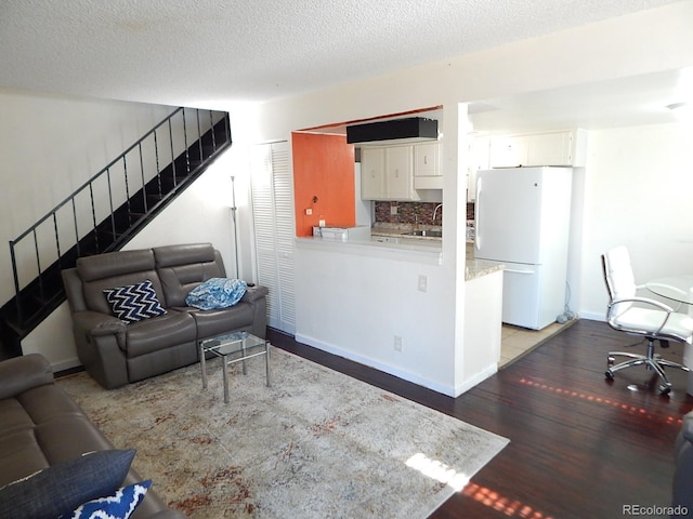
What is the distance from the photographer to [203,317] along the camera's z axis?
404 cm

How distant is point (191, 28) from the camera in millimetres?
2348

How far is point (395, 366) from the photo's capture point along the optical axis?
3.81m

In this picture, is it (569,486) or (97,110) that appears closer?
(569,486)

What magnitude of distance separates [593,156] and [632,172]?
436 mm

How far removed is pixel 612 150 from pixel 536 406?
3203 mm

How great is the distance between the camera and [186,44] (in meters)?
2.62

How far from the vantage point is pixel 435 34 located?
2.51 m

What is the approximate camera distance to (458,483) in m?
2.41

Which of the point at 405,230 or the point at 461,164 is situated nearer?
the point at 461,164

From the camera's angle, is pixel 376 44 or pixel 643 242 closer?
pixel 376 44

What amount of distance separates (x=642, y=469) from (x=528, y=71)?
7.79ft

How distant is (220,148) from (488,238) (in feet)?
10.4

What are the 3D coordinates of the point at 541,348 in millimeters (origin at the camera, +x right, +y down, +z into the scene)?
(1895, 866, 4375)

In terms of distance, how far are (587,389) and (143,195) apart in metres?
4.98

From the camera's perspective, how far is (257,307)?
443 cm

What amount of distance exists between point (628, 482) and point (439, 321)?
1488 millimetres

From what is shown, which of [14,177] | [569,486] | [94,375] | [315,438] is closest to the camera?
[569,486]

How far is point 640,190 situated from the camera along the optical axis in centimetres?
480

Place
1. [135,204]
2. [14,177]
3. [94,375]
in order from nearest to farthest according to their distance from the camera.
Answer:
[94,375] → [14,177] → [135,204]

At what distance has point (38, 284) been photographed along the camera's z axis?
459 centimetres

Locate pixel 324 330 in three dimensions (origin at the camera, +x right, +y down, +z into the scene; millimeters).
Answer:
(-218, 697, 4434)

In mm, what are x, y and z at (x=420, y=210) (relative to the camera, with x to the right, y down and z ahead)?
(1014, -674, 6172)
